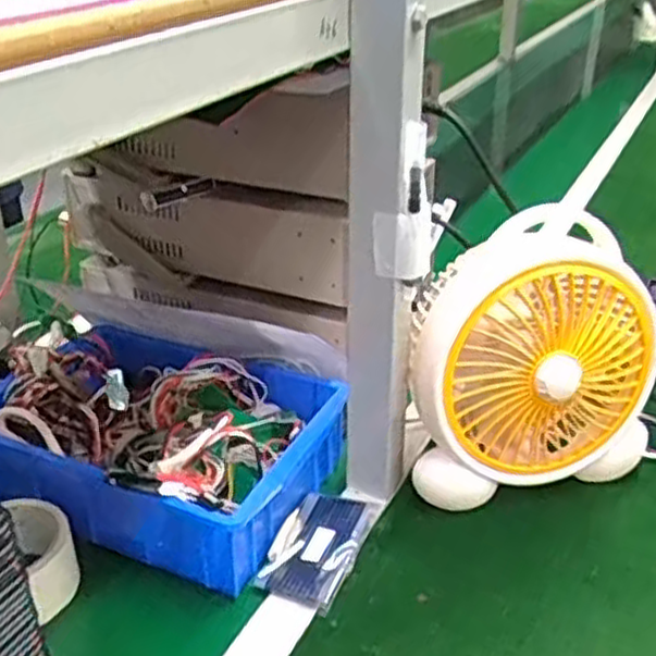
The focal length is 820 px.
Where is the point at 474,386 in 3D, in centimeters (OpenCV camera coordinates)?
(11.9, 4.7, 66.4)

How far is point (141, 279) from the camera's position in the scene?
0.94 metres

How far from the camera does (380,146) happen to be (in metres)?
0.59

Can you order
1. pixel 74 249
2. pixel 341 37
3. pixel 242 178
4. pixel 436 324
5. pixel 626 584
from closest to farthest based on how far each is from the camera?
1. pixel 341 37
2. pixel 626 584
3. pixel 436 324
4. pixel 242 178
5. pixel 74 249

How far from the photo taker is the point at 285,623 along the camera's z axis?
2.011 ft

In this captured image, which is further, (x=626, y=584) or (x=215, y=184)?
(x=215, y=184)

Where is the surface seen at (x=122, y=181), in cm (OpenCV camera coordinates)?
(-22.0, -15.7, 88.5)

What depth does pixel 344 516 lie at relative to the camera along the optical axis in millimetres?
702

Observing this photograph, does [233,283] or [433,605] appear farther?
[233,283]

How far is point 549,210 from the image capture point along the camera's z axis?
643 mm

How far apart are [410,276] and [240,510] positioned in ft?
0.71

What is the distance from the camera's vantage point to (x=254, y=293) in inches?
33.41

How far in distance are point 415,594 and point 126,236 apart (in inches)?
19.68

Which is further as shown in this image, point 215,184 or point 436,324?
point 215,184

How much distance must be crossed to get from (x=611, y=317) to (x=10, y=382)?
1.731ft

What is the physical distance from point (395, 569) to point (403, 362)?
17.0cm

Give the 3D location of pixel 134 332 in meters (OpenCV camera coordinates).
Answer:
(-0.202, 0.005, 0.862)

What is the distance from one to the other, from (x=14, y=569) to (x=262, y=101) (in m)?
0.49

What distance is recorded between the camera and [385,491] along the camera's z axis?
740 millimetres

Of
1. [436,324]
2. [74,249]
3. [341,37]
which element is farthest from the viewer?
[74,249]

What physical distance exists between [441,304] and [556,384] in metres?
0.12

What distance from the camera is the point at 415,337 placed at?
69.8cm

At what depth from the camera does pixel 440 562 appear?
650 mm
